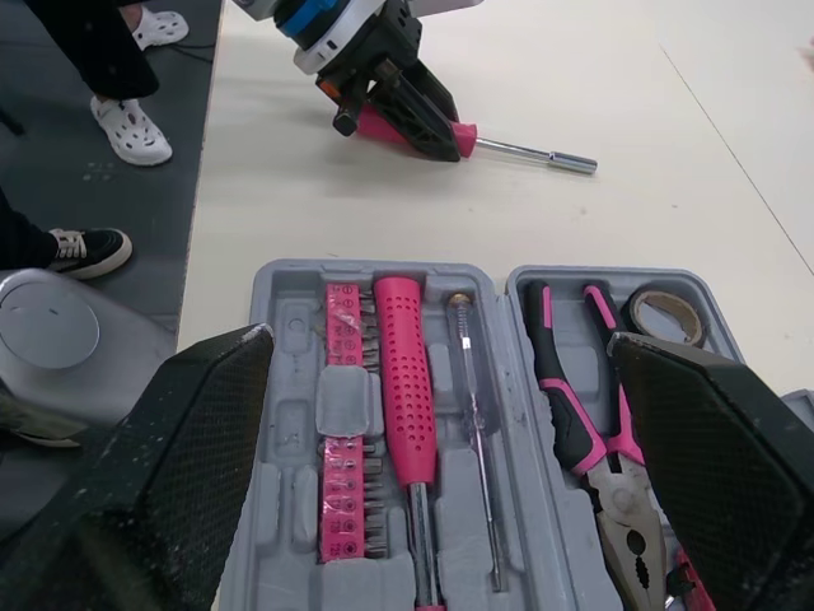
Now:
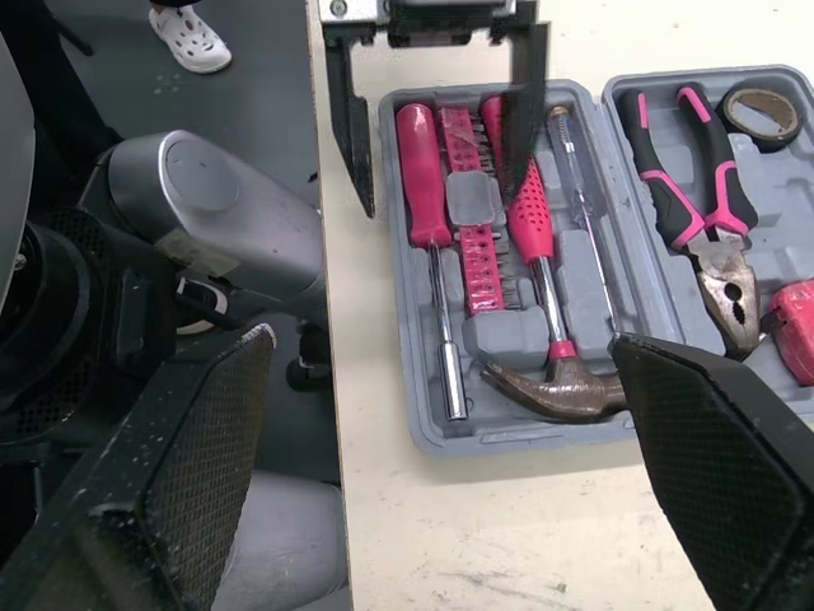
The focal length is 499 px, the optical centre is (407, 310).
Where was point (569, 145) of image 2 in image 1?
[465, 340]
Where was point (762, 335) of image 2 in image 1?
[669, 600]
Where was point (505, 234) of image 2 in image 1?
[381, 447]
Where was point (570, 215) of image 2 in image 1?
[461, 423]
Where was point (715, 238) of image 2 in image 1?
[617, 469]
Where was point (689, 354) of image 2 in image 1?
on the gripper
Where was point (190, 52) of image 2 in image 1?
[128, 145]
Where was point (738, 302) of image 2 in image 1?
[641, 557]
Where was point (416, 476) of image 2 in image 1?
out of view
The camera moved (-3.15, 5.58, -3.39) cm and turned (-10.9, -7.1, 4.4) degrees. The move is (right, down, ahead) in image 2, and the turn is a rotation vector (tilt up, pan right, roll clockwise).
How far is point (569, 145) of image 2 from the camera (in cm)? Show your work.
Match in image 1: (465, 340)
Lens distortion: small
Corrected for the turn = (465, 340) rotated by (10.9, 7.1, -4.4) degrees = (528, 237)
Parallax in y = 237 - 145 = 92 px
Pixels from centre = 237 - 310 = -73 px
Depth = (focal length · move down - pixels from centre · move ahead) / parallax = (499 · 5.58 - (-73) · (-3.39)) / 92 = (2784.42 - 247.47) / 92 = 2536.95 / 92 = 27.6 cm
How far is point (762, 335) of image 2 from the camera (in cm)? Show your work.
Match in image 1: (669, 600)
Lens distortion: small
Corrected for the turn = (669, 600) rotated by (10.9, 7.1, -4.4) degrees = (745, 479)
Parallax in y = 479 - 335 = 144 px
Pixels from centre = 479 - 310 = 169 px
Depth = (focal length · move down - pixels from centre · move ahead) / parallax = (499 · 5.58 - 169 · (-3.39)) / 144 = (2784.42 - (-572.91)) / 144 = 3357.33 / 144 = 23.3 cm
